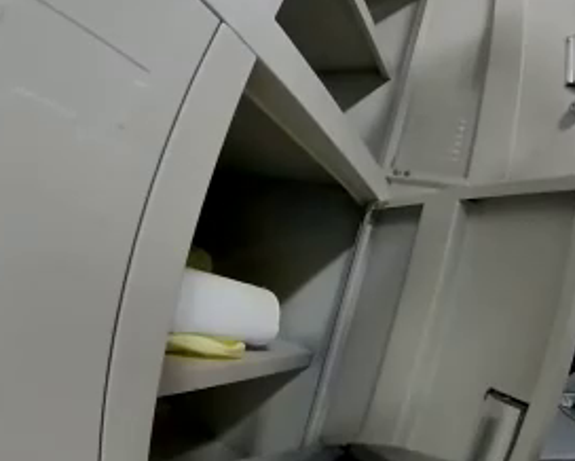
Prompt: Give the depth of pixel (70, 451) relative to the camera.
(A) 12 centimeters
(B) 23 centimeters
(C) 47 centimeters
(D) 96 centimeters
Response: A

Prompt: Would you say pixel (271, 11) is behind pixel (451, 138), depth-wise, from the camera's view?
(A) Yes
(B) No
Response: B

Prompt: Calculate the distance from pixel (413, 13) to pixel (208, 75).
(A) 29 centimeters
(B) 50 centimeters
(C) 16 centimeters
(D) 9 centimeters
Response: B

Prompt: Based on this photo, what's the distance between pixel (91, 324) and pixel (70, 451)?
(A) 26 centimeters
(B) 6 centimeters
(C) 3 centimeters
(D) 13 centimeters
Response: B

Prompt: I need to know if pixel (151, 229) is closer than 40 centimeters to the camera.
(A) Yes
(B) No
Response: A

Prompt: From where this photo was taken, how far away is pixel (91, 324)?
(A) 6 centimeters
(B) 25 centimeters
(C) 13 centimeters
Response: C

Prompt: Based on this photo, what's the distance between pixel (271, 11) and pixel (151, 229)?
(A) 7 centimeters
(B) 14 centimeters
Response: B

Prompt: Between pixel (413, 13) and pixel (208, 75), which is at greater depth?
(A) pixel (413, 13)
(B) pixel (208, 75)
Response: A

